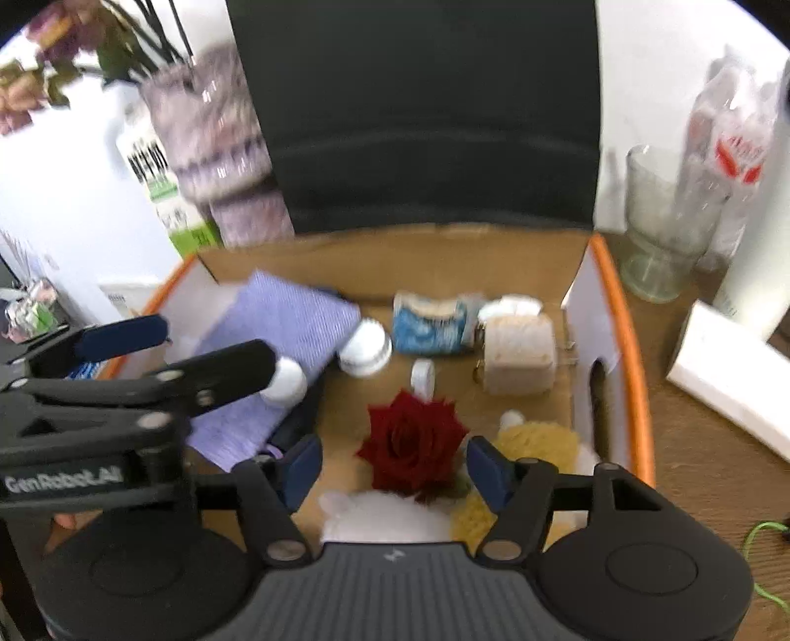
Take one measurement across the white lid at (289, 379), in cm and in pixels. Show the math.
Physical size ~ 2.7 cm
Edge pixels: (275, 405), (298, 364)
Size in the image = sqrt((298 - 275)**2 + (405 - 364)**2) = 47 px
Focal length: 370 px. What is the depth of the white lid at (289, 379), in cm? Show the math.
Depth = focal length * physical size / size in the image = 370 * 2.7 / 47 = 21.3 cm
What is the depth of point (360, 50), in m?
0.174
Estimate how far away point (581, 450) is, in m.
0.142
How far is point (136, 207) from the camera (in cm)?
52.4
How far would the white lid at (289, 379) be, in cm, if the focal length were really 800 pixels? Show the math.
Depth = focal length * physical size / size in the image = 800 * 2.7 / 47 = 46.0 cm
